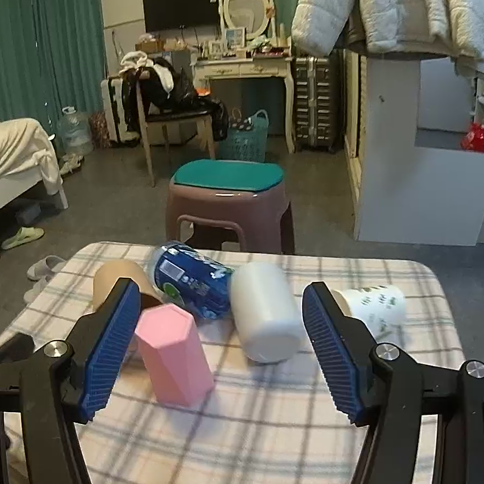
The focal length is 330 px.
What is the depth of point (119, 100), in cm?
267.8
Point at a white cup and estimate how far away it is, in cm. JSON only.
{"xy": [265, 309], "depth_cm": 31.0}
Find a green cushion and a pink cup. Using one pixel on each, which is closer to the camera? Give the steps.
Green cushion: pixel (232, 175), depth ≈ 89.5 cm
Pink cup: pixel (167, 336), depth ≈ 25.2 cm
Depths: 25.2 < 89.5
Closer to the camera: pink cup
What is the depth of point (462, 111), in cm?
240.1
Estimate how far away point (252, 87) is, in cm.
249.8
